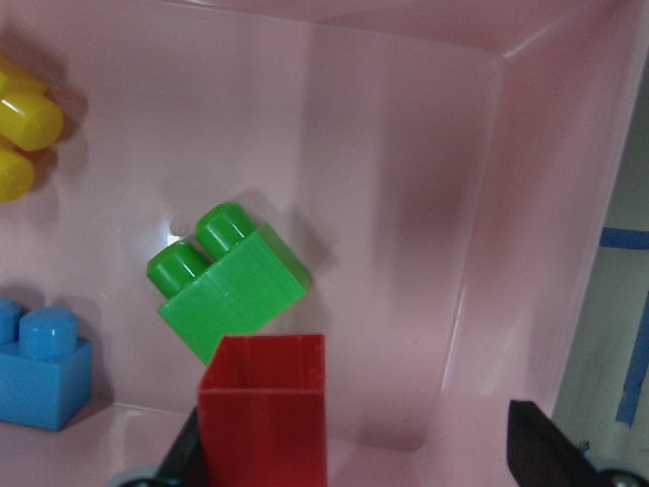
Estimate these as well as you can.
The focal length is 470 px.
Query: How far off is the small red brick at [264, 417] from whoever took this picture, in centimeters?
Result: 12.2 centimeters.
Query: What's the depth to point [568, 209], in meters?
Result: 0.164 meters.
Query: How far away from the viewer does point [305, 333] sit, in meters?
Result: 0.261 meters.
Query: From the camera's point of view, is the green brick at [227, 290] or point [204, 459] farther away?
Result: The green brick at [227, 290].
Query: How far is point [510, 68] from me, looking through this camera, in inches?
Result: 8.9 inches.
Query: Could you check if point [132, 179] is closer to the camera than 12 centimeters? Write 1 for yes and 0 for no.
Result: 0
